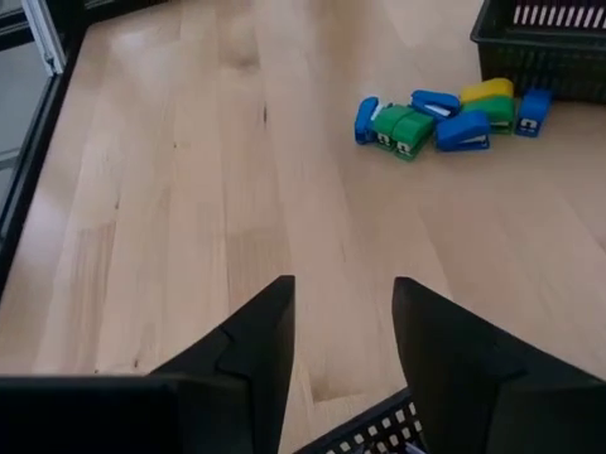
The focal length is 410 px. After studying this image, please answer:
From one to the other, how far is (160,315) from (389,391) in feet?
0.519

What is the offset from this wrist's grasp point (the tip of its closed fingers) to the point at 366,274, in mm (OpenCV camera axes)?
(29, 12, 156)

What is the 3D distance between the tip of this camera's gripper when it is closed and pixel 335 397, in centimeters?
14.0

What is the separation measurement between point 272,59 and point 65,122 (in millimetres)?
232

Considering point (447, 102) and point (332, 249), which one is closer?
point (332, 249)

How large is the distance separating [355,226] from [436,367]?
21.1cm

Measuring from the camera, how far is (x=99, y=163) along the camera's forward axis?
38.9cm

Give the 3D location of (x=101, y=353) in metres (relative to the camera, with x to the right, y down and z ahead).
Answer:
(-0.134, 0.084, 0.274)

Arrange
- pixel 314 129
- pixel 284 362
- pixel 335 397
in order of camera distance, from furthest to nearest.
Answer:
pixel 314 129 → pixel 335 397 → pixel 284 362

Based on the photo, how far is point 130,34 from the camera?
52.1cm

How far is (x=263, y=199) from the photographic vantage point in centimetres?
31.9

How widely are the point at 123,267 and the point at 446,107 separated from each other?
27.6 centimetres

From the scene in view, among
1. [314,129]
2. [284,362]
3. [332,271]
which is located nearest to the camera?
[284,362]

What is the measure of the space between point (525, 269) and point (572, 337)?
0.146ft

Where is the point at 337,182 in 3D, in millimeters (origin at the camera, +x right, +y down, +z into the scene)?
(27, -34, 313)

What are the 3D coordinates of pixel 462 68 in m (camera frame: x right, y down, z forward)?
(0.139, -0.138, 0.353)

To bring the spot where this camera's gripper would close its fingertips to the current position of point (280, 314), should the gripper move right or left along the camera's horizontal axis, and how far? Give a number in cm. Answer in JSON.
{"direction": "left", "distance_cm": 1.7}

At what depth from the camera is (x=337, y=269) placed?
10.67 inches

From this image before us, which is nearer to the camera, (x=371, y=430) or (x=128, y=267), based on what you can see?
(x=371, y=430)

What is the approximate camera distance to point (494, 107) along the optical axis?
0.295 meters

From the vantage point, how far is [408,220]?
0.921 feet

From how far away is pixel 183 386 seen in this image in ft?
0.116

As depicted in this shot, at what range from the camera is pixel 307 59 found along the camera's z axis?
41.0cm

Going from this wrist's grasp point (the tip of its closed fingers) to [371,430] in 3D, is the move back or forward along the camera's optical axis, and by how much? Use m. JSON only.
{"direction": "forward", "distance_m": 0.064}

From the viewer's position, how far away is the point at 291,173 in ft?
1.078

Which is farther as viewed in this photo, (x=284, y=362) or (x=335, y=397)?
(x=335, y=397)

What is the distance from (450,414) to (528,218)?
22.7 cm
